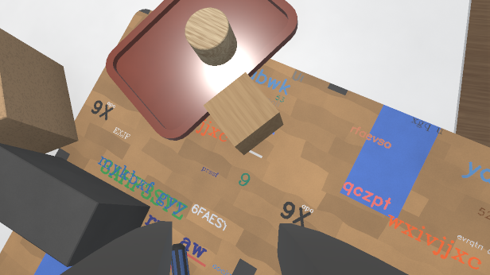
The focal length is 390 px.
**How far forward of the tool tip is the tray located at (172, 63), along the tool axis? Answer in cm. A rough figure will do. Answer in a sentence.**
The fingertips would draw even with the tray located at (172, 63) after a forward move of 25 centimeters.

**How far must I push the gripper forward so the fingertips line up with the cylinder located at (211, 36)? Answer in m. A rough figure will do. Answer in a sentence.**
Ignoring sideways offset, the cylinder located at (211, 36) is ahead of the fingertips along the approach axis by 0.21 meters.

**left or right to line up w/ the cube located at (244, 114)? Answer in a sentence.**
Aligning the TCP with the cube located at (244, 114) requires a shift to the right.

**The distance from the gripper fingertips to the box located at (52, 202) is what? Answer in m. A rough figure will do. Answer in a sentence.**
From the fingertips, the distance to the box located at (52, 202) comes to 0.18 meters.

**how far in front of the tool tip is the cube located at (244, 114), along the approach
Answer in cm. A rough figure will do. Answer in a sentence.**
Along where the gripper points, the separation between its tips and the cube located at (244, 114) is 17 centimeters.

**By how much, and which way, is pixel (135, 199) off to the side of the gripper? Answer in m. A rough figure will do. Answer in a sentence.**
Lining my fingers up with pixel (135, 199) takes a sideways move of 0.07 meters to the left.

